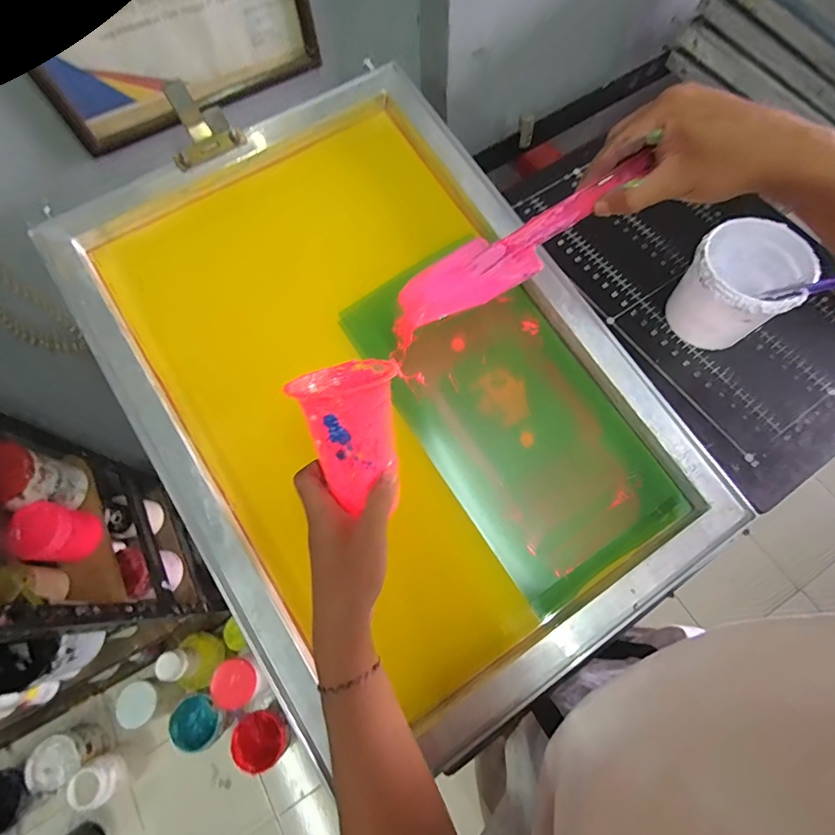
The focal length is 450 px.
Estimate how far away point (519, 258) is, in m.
0.374
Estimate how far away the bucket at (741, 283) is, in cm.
59.0
